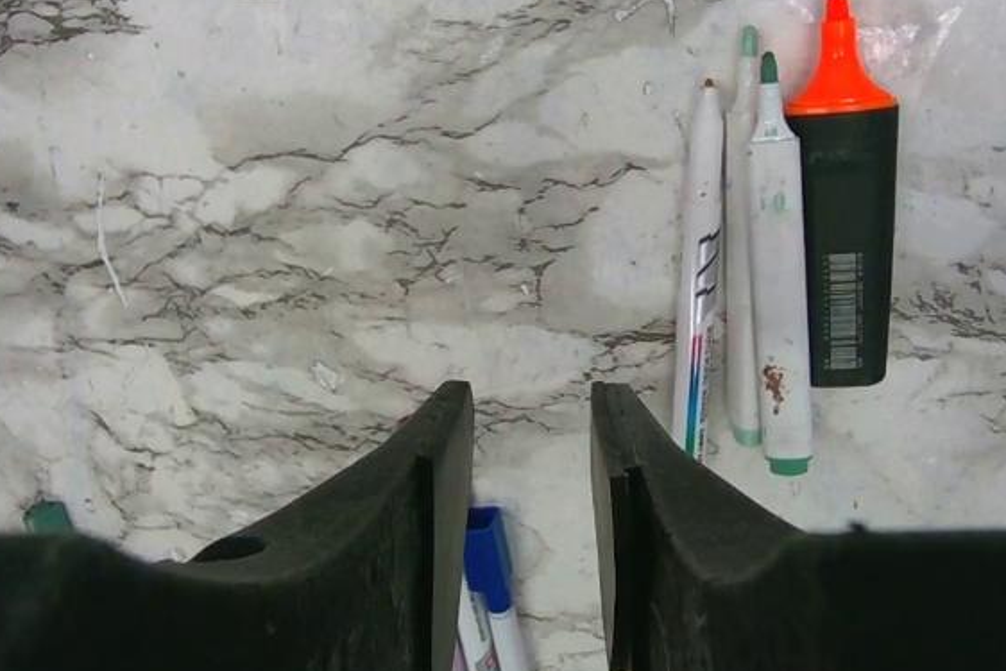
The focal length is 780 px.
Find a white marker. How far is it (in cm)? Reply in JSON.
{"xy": [783, 344], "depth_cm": 20.2}
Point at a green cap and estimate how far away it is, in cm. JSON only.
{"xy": [783, 466], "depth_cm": 21.2}
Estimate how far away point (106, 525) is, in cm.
28.2
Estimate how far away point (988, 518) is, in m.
0.224
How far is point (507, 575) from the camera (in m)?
0.250
